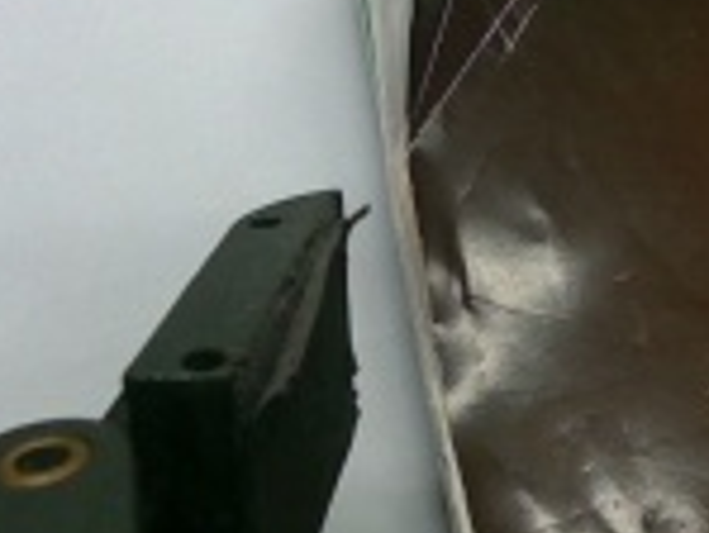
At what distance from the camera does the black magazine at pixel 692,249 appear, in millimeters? Approximately 139 mm
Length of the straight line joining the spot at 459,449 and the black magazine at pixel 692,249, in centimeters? Approximately 4.4 cm
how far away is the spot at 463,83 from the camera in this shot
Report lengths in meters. Approximately 0.152 m
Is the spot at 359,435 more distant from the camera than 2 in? Yes
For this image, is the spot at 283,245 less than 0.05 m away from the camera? No
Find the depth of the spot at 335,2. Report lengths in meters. Approximately 0.183 m
